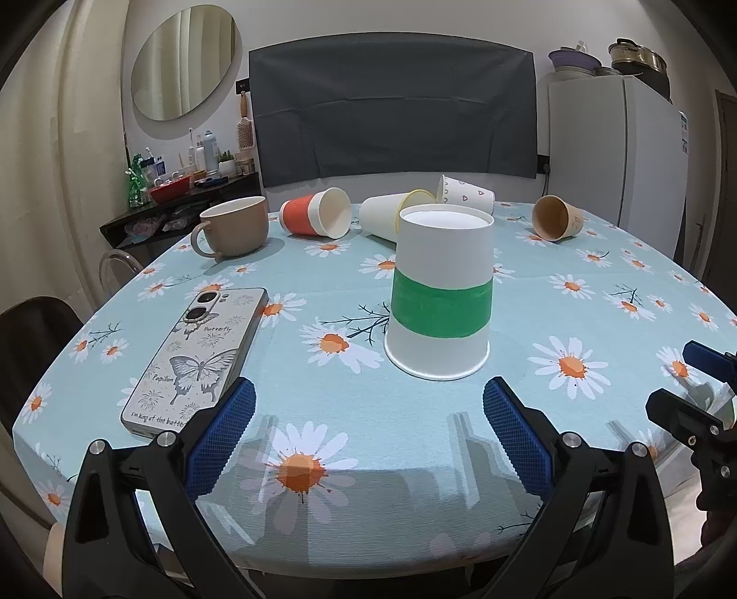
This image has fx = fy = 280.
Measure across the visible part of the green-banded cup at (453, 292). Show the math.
Real size ~ 5.8 cm
Edges: (392, 289), (491, 294)
Size in the image = sqrt((491 - 392)**2 + (294 - 289)**2) = 99 px
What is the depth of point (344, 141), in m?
0.959
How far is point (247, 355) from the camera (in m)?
0.194
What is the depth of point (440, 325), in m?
0.152
